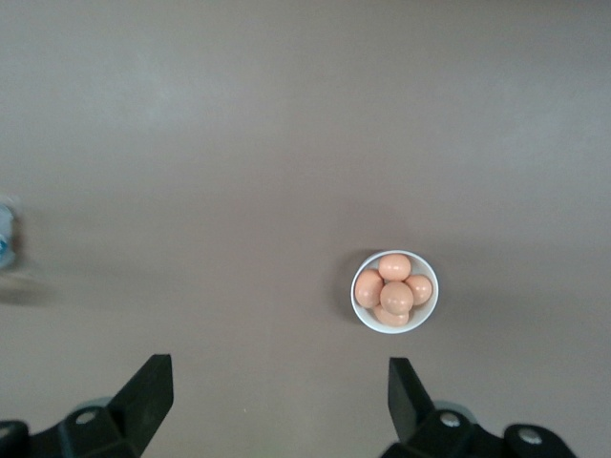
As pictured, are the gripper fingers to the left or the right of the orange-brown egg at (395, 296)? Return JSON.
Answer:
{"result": "left"}
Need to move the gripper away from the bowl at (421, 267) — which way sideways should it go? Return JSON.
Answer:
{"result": "left"}
